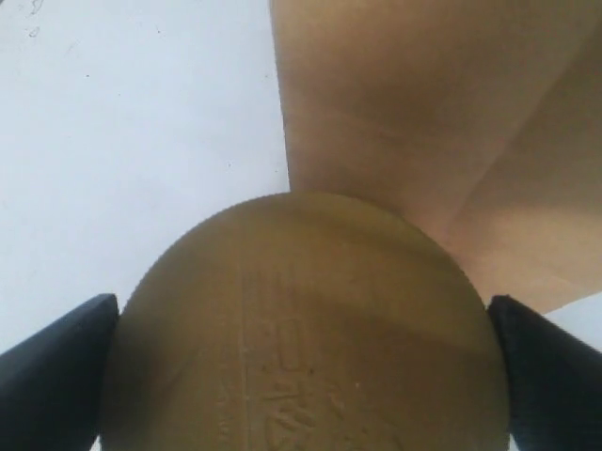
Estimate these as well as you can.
The surface at <154, 160> lies at roughly 314 mm from the camera.
Of the two, the surface at <23, 134> and the bag seen at <424, 123>, the farther is the surface at <23, 134>.
The depth of the surface at <69, 242> is 294 mm.
Measured in 3D, the distance from the surface at <154, 160> to the bag seen at <424, 123> is 229 mm.
As the crow flies, the surface at <105, 385> to the surface at <69, 242> is 215 mm.
The surface at <502, 191> and the surface at <396, 415> are 90 mm apart.
The surface at <105, 385> lies at roughly 105 mm from the camera.
